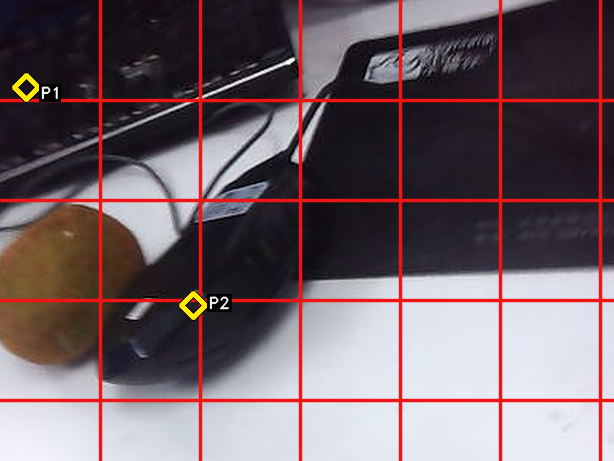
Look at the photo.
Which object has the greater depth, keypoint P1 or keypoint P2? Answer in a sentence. Keypoint P1 is the farther one.
